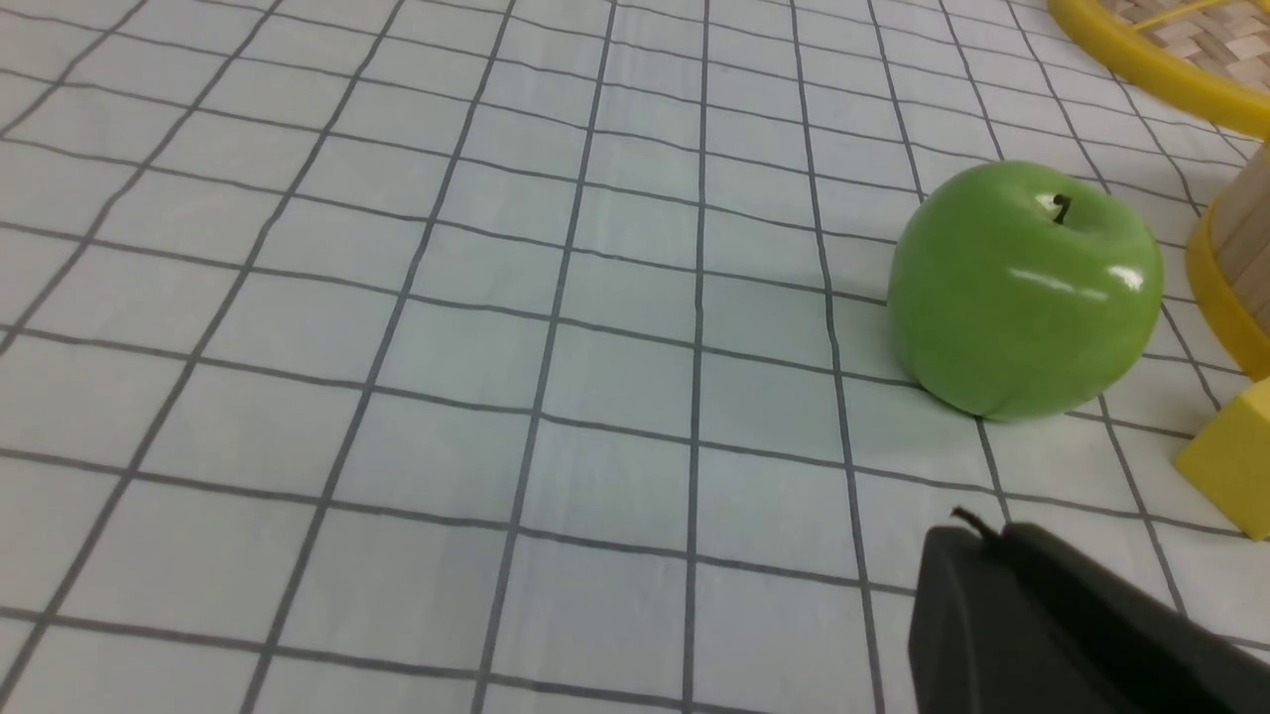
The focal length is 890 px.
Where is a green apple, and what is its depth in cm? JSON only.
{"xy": [1025, 271], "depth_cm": 25.9}
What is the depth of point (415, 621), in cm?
21.5
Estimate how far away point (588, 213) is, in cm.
33.7
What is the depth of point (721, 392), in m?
0.286
